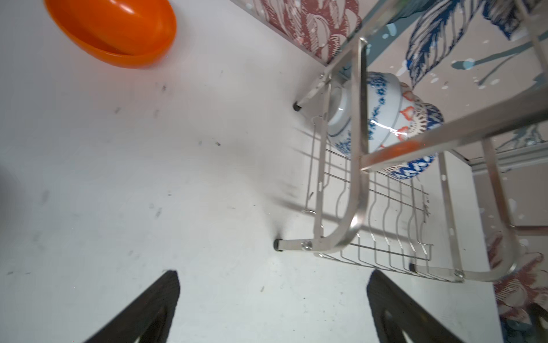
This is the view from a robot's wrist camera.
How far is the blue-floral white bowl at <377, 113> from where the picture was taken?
8.9 in
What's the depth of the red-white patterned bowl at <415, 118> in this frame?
9.9 in
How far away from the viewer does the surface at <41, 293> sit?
6.8 in
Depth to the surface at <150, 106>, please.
9.7 in
